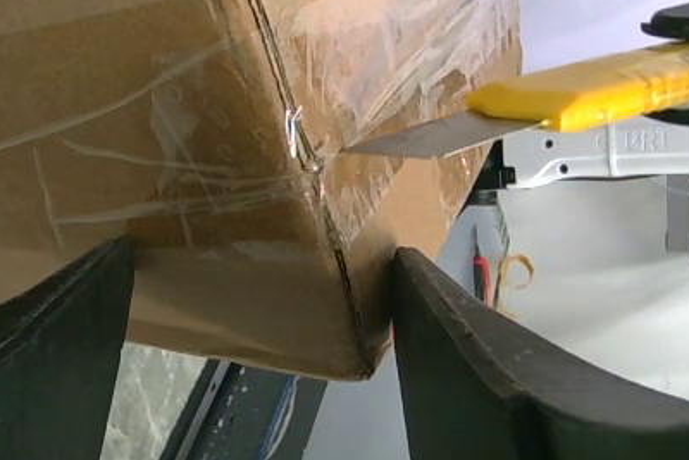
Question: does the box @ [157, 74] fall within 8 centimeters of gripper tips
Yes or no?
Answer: Yes

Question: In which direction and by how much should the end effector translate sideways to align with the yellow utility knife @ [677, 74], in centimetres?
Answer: Right 8.4 centimeters

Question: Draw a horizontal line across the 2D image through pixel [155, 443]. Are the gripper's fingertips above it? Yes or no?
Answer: Yes

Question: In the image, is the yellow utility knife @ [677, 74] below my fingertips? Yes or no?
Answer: No

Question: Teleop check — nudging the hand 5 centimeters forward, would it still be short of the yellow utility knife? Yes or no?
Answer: No

